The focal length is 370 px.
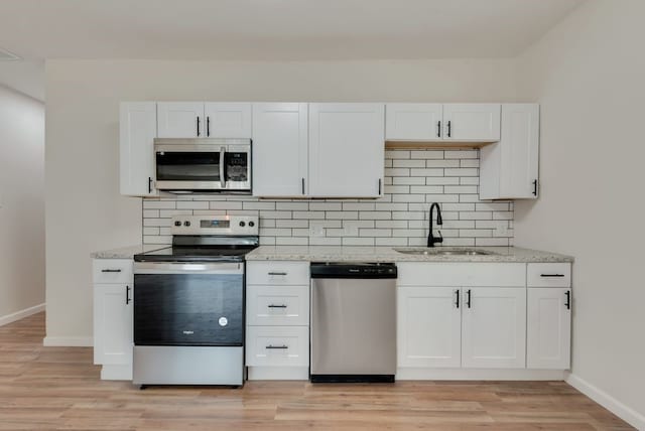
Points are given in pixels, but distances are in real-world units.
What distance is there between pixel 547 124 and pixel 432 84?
3.28ft

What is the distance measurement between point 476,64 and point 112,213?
3557 millimetres

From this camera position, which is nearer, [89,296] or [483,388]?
[483,388]

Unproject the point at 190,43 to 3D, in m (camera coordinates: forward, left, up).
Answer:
(3.05, 1.07, 1.40)

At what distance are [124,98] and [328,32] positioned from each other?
1942 millimetres

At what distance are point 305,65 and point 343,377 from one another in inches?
103

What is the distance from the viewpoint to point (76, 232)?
3416 mm

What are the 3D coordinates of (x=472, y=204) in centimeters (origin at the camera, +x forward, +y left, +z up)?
(334, -134, 9)

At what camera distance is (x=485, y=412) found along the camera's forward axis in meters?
2.33

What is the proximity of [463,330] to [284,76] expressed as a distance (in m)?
2.58

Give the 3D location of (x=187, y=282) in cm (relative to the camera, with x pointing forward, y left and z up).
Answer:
(261, 94, -47)

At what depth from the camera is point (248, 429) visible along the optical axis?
2133mm

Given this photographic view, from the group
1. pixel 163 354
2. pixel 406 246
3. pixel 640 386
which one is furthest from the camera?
pixel 406 246

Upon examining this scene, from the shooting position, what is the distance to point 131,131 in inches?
116

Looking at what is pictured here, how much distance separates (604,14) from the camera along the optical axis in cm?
233

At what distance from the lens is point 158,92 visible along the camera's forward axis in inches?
133

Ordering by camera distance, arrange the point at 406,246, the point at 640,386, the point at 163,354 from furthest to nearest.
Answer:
1. the point at 406,246
2. the point at 163,354
3. the point at 640,386

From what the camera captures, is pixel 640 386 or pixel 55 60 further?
pixel 55 60

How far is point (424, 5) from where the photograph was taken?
2477 mm

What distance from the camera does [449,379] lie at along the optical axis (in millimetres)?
2754

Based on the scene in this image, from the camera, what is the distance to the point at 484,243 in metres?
3.34

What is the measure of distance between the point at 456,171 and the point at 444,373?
168 centimetres

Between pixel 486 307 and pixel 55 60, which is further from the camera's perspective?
pixel 55 60
